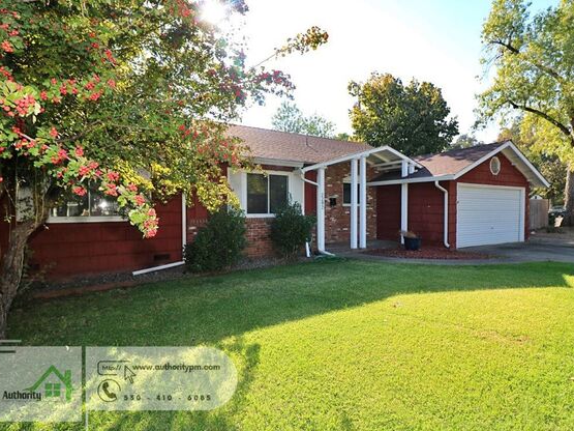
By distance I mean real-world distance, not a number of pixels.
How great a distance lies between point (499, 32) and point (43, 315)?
23876mm

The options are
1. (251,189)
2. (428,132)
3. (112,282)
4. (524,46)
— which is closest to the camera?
(112,282)

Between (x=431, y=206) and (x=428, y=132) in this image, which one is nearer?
(x=431, y=206)

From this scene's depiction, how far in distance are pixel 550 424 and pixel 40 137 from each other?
4571 mm

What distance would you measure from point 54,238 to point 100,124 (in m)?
5.43

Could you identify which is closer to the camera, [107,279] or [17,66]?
[17,66]

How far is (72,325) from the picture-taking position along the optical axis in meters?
4.96

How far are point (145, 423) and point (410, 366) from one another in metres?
2.47

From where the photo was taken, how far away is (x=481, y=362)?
351 centimetres

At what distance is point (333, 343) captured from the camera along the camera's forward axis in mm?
4062

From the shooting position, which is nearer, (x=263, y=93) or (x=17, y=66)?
(x=17, y=66)

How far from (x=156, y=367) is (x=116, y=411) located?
729mm

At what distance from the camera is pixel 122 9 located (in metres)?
4.36

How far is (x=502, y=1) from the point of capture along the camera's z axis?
719 inches

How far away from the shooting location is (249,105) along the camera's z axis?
5109mm

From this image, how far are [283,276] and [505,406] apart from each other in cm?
565

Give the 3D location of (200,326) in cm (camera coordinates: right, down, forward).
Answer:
(-117, 152, 476)

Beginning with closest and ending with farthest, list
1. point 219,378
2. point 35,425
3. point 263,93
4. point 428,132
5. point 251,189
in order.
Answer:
1. point 35,425
2. point 219,378
3. point 263,93
4. point 251,189
5. point 428,132

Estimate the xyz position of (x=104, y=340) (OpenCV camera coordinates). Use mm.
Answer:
(-2239, 1541, 4371)

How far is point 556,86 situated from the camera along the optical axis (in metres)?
17.4

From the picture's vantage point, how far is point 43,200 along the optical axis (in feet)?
15.3

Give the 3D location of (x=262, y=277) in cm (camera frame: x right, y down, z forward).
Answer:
(-56, 143, 803)

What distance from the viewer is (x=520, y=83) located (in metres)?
18.1
